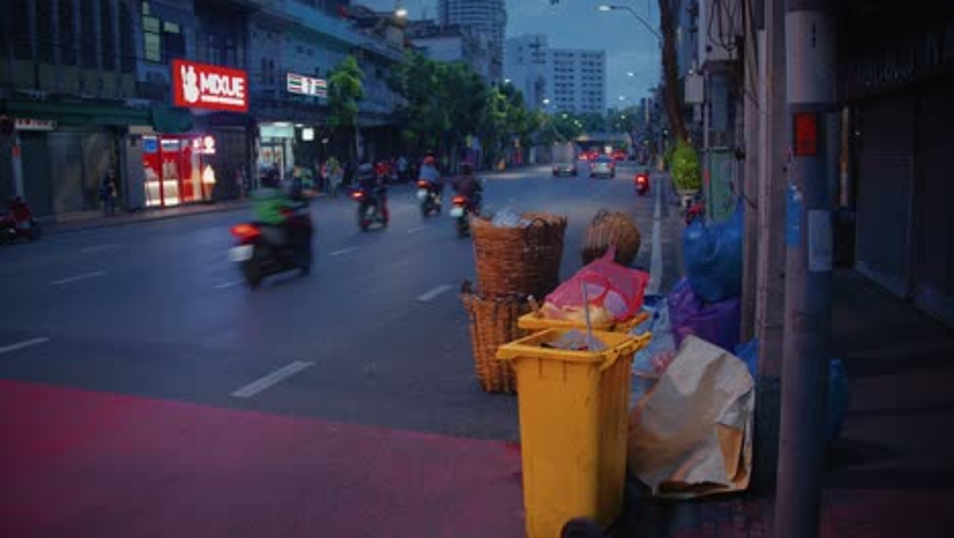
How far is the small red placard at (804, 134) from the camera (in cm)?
409.8
